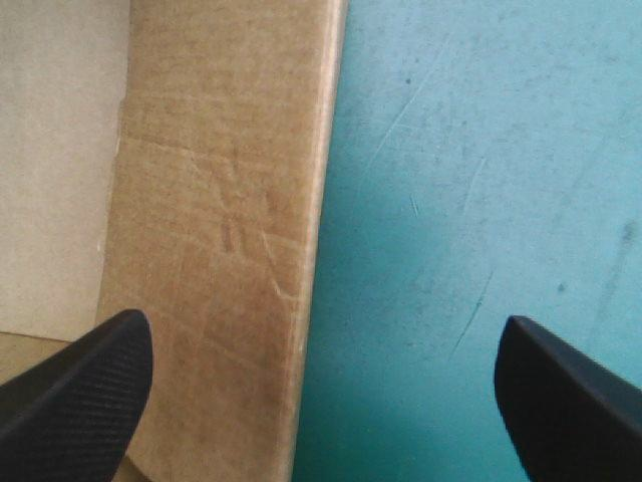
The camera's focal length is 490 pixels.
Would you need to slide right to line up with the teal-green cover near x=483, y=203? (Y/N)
Y

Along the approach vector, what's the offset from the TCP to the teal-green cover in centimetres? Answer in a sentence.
The remaining forward travel before the fingers are even with the teal-green cover is 10.9 cm.

